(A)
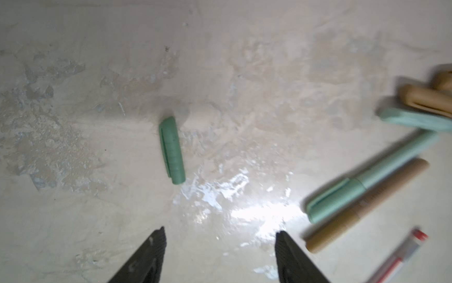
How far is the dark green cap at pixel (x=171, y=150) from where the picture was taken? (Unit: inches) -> Roughly 6.1 in
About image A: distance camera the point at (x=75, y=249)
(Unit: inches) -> Roughly 7.1 in
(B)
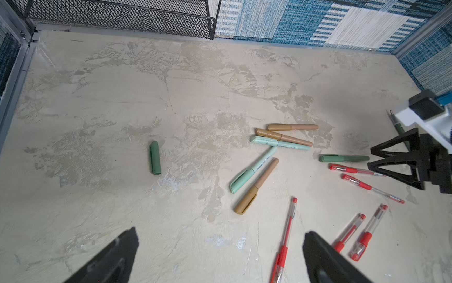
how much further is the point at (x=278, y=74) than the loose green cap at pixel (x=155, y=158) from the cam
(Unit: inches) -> Roughly 7.3 in
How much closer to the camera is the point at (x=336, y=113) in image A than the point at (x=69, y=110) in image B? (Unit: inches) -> 5.7 in
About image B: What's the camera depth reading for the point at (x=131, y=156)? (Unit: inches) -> Roughly 12.0 in
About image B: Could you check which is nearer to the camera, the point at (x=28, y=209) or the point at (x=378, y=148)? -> The point at (x=28, y=209)
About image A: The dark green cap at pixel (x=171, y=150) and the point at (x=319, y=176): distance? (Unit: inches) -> Roughly 5.8 in
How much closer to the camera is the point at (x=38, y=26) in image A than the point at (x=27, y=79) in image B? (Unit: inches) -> 6.9 in
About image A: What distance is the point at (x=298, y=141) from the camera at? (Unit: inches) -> Roughly 6.7 in
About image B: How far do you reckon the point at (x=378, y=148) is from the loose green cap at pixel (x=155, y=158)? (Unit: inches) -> Roughly 17.9 in
